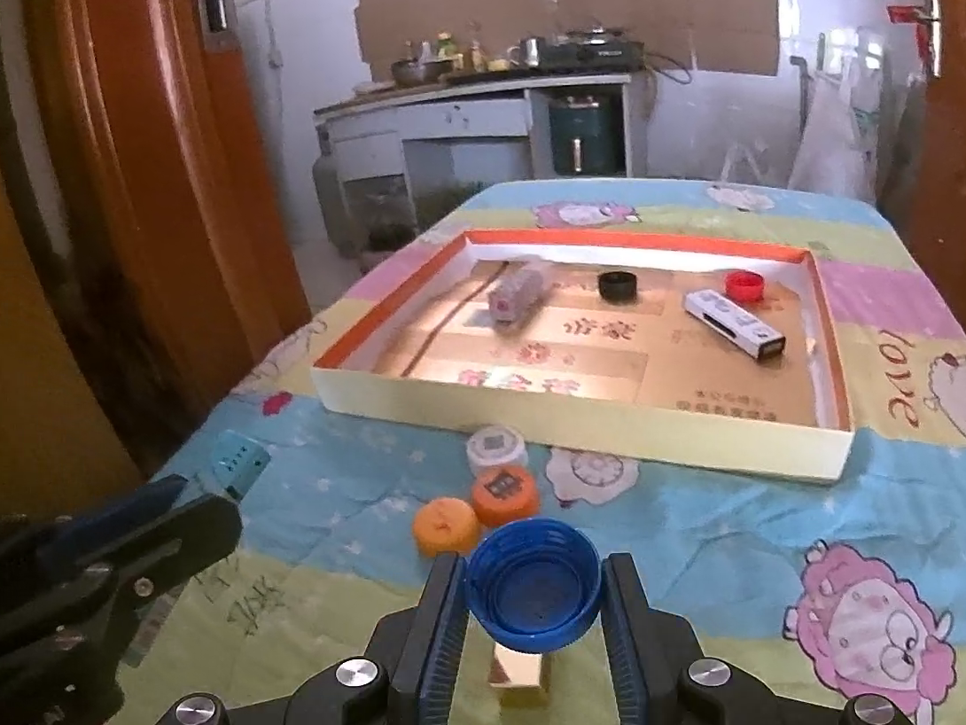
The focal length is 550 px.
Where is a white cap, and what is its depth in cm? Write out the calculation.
Position in the image: (496, 447)
Opposite edges: (466, 453), (524, 442)
Size in pixels = √((524 − 466)² + (453 − 442)²) = 59 px
Real size ≈ 2.9 cm
Depth = focal length × real size ÷ size in pixels = 550 × 2.9 ÷ 59 = 27.0 cm
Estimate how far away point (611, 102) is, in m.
1.59
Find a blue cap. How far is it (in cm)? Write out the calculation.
Position in the image: (533, 584)
Opposite edges: (533, 518), (533, 655)
Size in pixels = 655 − 518 = 137 px
Real size ≈ 3.1 cm
Depth = focal length × real size ÷ size in pixels = 550 × 3.1 ÷ 137 = 12.4 cm
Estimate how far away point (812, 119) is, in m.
1.31
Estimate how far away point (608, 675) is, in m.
0.18
